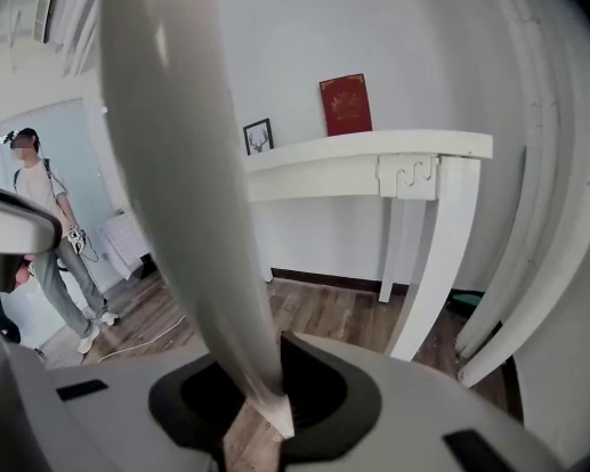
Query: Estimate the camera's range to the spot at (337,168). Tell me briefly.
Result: About 213 millimetres.
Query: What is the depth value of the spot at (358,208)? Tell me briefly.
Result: 769 millimetres.
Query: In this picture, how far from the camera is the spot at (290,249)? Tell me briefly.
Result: 1019 millimetres from the camera.
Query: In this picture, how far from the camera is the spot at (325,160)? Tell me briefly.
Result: 213 millimetres or so.
